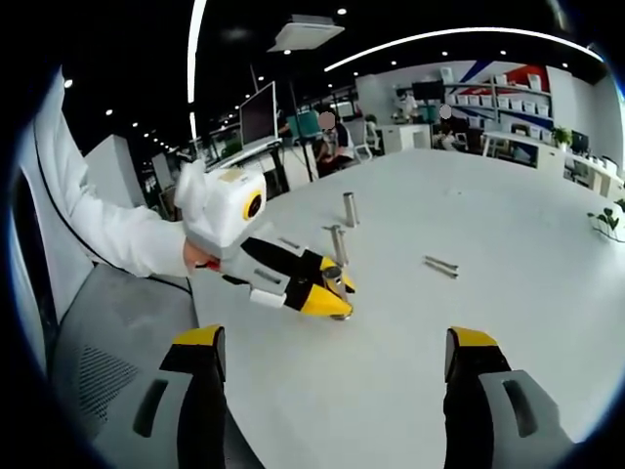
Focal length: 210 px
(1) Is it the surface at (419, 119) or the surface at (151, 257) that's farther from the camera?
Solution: The surface at (419, 119).
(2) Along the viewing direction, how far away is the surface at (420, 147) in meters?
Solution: 3.31 m.
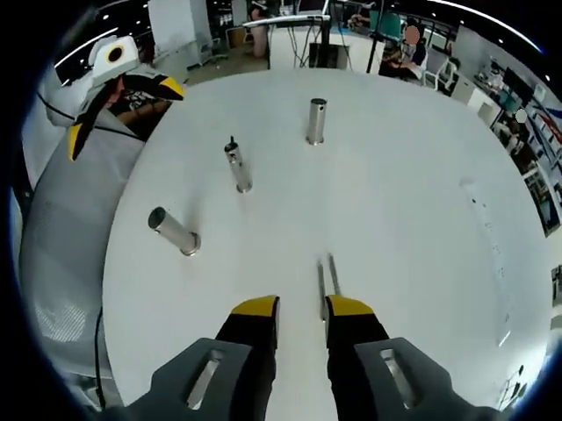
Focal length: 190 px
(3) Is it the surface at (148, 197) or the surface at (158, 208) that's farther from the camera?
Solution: The surface at (148, 197).
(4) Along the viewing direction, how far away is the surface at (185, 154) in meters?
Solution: 0.24 m.
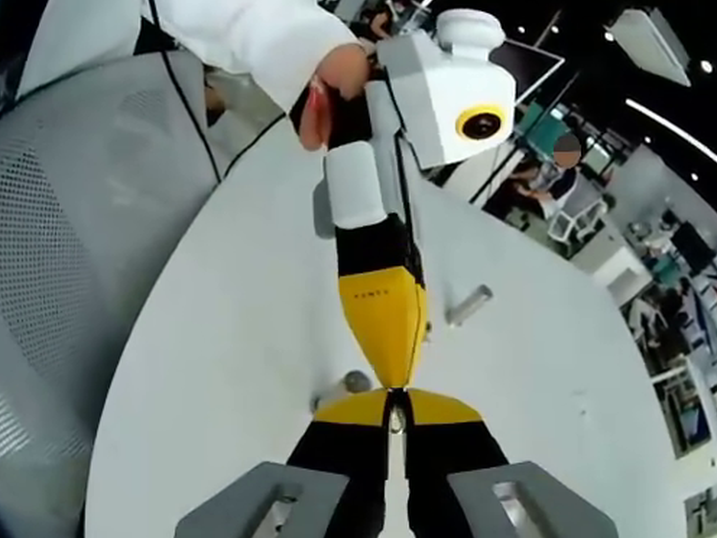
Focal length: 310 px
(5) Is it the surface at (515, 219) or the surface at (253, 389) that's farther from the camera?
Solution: The surface at (515, 219).
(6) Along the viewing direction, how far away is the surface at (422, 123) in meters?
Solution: 0.14 m.
